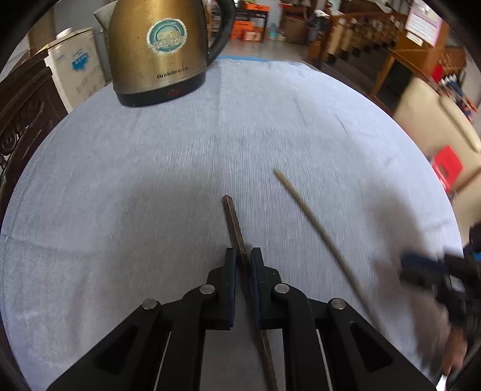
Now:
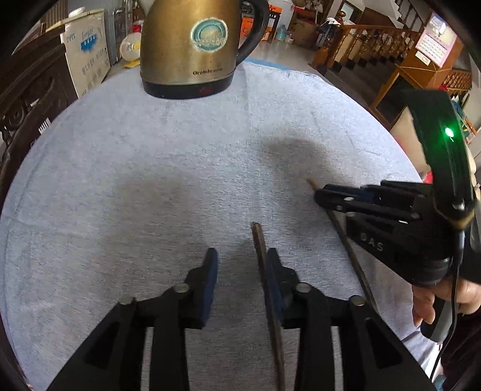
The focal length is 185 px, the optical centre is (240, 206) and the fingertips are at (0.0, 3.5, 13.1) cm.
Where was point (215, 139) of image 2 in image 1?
[179, 140]
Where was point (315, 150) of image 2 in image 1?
[295, 138]
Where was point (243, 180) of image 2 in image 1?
[206, 180]
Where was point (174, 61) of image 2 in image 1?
[136, 68]
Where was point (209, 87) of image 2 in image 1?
[178, 89]
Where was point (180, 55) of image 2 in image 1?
[141, 61]
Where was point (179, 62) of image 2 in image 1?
[141, 68]
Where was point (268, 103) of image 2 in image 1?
[242, 96]
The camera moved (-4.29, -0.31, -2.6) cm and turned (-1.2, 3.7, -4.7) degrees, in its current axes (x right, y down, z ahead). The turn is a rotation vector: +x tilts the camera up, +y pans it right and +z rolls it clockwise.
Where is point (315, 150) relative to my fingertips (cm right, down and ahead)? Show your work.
In image 1: (295, 138)
Lens distortion: too large to triangulate
Estimated depth ≈ 23.2 cm
Right of the camera ≈ 10.3 cm
Down from the camera ≈ -7.8 cm
From the fingertips = (right, down, depth) − fingertips = (10.3, -7.8, 23.2) − (0.0, 3.5, 13.1) = (10.3, -11.3, 10.1) cm
Between the fingers? no
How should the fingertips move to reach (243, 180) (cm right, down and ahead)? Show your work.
In image 1: (206, 180)
Lens distortion: small
Corrected for the turn = (206, 180) rotated by (1.2, -3.7, 4.7) degrees = (196, 172)
Shift in x = 196 − 243 = -47 px
Pixels from centre = 196 − 240 = -44 px
Depth = (focal length × move right − pixels from centre × move ahead) ÷ shift = (185 × (-4.29) − (-44) × (-2.6)) ÷ (-47) = (-793.65 − 114.4) ÷ (-47) = -908.05 ÷ (-47) = 19.3 cm
Right of the camera = (x − centre x) × depth ÷ focal length = (243 − 240) × 19.3 ÷ 185 = 0.3 cm
Down from the camera = (y − centre y) × depth ÷ focal length = (180 − 206) × 19.3 ÷ 185 = -2.7 cm
From the fingertips = (right, down, depth) − fingertips = (0.3, -2.7, 19.3) − (0.0, 3.5, 13.1) = (0.3, -6.2, 6.2) cm
Between the fingers? no
